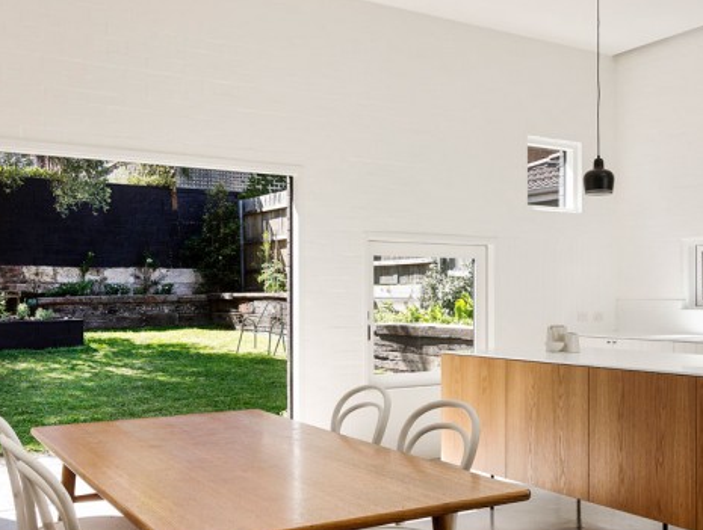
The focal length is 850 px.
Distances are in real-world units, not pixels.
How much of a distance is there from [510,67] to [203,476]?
5162 mm

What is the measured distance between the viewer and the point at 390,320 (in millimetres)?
6229

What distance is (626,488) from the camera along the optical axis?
3747 mm

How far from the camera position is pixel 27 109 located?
5022 millimetres

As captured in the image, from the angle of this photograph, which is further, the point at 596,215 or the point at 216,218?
the point at 216,218

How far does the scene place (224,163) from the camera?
557 cm

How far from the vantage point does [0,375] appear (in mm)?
8681

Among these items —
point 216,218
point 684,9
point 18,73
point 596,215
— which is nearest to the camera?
point 18,73

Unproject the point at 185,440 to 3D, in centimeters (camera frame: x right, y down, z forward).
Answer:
(-57, 60, 296)

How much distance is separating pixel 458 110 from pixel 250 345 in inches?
179

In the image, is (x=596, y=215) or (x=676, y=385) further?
(x=596, y=215)

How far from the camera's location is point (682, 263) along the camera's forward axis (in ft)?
22.1

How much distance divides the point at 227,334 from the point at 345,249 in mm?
4278

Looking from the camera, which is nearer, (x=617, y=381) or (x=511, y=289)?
(x=617, y=381)

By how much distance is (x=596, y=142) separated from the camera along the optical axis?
7.26 metres

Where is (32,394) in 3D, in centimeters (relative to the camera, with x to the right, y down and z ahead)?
(-316, 130, 876)

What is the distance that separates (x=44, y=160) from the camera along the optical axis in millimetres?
8960

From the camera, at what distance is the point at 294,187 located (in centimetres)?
585

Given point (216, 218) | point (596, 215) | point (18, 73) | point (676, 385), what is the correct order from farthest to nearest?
point (216, 218) → point (596, 215) → point (18, 73) → point (676, 385)

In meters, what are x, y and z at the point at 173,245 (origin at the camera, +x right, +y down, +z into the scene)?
(-1.94, -0.21, 9.60)

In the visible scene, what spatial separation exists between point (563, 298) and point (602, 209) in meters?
0.92

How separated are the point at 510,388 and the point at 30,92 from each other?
3.15 m

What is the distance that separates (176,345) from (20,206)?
87.2 inches
